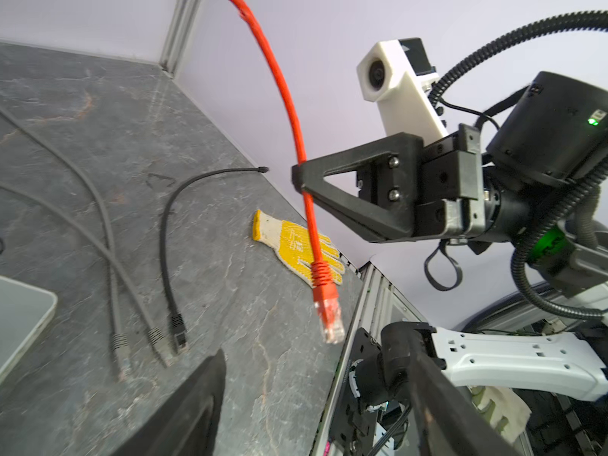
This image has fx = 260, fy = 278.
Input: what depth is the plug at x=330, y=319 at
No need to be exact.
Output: about 14 cm
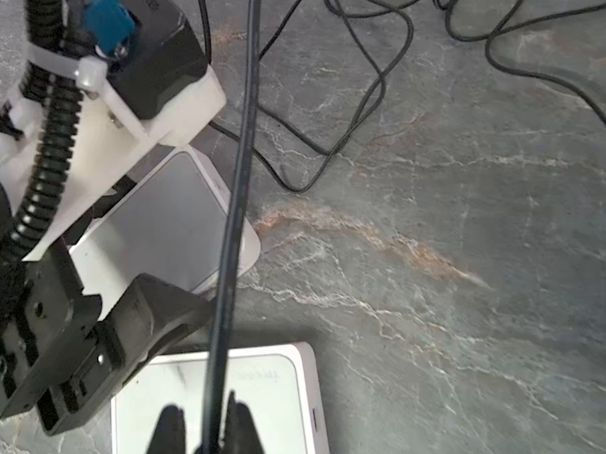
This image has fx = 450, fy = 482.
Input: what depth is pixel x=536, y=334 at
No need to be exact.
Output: about 20 cm
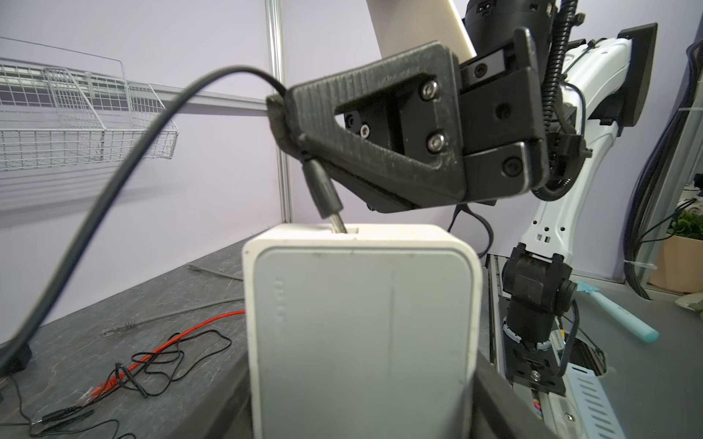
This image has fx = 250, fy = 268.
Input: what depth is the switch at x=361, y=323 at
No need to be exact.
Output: about 7 cm
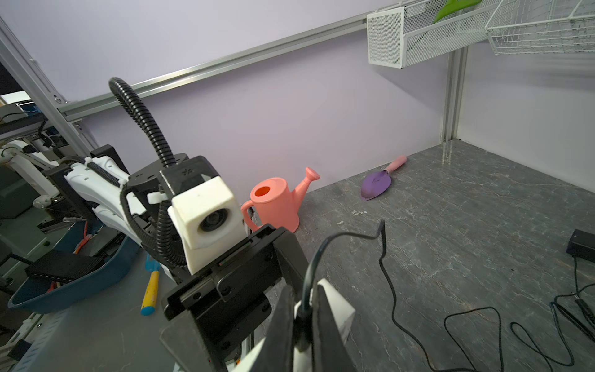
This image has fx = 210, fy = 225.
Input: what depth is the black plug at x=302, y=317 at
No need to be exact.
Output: about 8 cm
